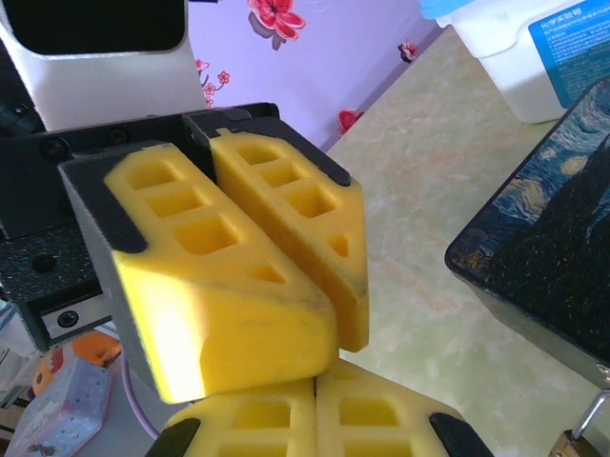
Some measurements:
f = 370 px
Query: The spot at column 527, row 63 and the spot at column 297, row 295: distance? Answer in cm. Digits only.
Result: 36.4
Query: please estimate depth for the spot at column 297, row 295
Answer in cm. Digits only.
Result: 6.2
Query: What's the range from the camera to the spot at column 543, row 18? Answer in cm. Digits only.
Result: 28.8
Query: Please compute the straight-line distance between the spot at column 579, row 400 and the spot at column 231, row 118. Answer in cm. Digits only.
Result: 27.1
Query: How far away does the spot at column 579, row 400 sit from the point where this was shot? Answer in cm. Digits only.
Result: 23.4
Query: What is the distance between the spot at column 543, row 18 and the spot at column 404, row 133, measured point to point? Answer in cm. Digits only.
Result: 26.2
